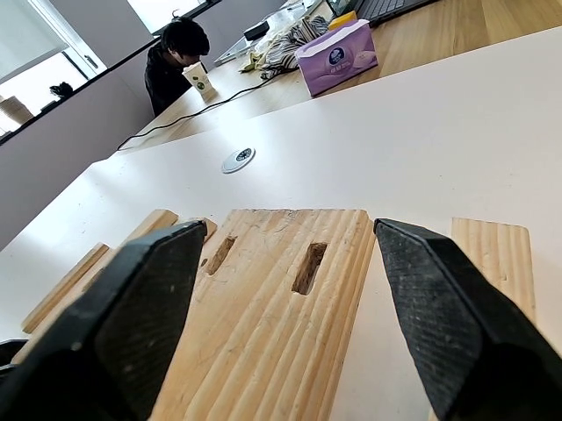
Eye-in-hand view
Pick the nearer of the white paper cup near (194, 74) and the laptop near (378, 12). laptop
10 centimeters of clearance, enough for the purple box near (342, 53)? Yes.
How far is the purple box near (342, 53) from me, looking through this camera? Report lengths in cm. 42.3
